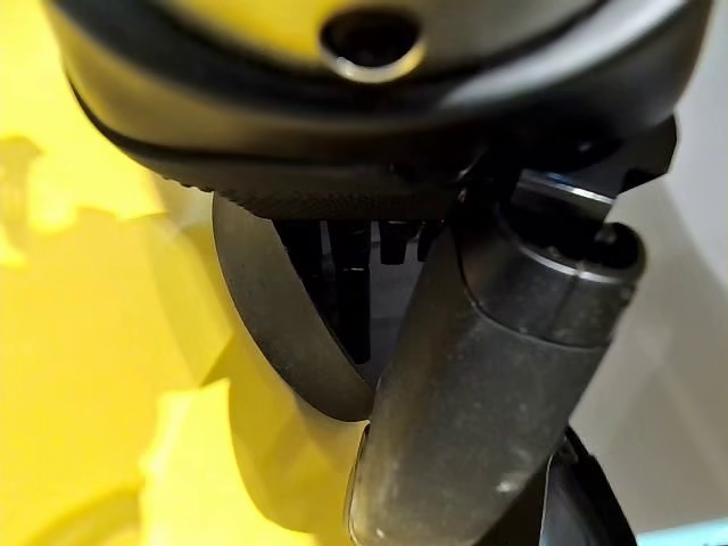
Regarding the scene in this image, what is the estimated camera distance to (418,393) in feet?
0.216

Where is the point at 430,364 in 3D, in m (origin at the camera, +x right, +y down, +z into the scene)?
(0.009, 0.014, 0.062)

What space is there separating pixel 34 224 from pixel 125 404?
5.8cm

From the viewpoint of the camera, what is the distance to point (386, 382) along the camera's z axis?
77 millimetres

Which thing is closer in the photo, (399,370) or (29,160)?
(399,370)

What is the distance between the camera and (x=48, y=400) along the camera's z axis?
0.085 m

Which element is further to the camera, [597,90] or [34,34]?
[34,34]

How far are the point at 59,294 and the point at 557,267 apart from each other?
0.406 ft

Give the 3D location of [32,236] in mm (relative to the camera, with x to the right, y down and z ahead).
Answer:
(-99, -14, 97)

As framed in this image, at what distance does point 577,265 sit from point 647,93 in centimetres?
2.4

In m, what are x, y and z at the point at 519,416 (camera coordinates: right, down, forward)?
(0.025, 0.023, 0.061)

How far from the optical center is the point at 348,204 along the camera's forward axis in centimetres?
6.5

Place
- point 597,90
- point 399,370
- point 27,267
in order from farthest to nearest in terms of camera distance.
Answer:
point 27,267, point 399,370, point 597,90

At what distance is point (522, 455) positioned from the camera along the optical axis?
0.065 metres

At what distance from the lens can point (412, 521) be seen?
0.079 metres

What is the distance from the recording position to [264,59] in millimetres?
42

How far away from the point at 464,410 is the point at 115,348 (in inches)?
3.85

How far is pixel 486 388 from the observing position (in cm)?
6.0

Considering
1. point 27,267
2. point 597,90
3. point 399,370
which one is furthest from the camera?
point 27,267

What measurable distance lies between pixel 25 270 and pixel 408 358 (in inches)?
4.20

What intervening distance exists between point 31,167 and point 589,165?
5.81 inches

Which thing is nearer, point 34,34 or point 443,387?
point 443,387

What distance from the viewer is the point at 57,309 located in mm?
94
